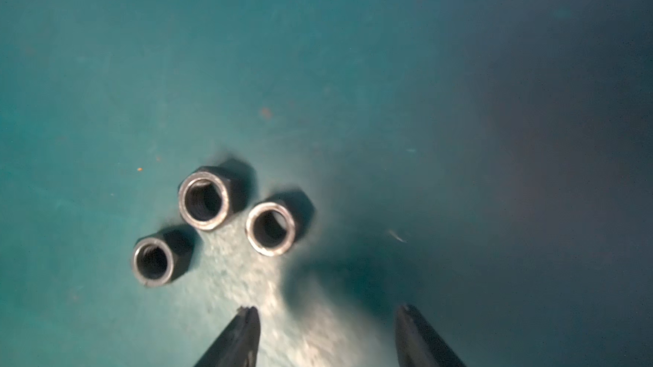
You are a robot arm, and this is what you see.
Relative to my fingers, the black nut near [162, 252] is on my left.
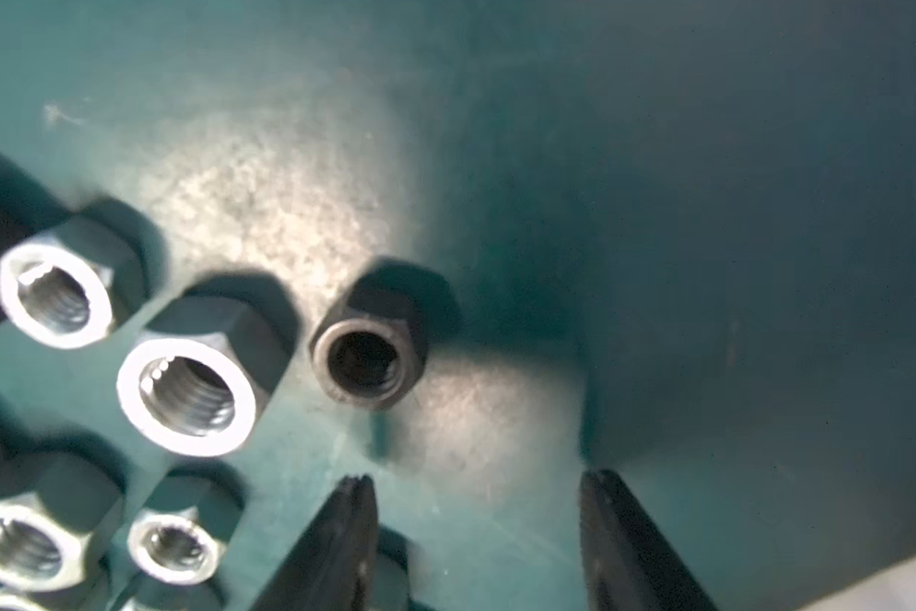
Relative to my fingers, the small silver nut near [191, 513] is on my left.
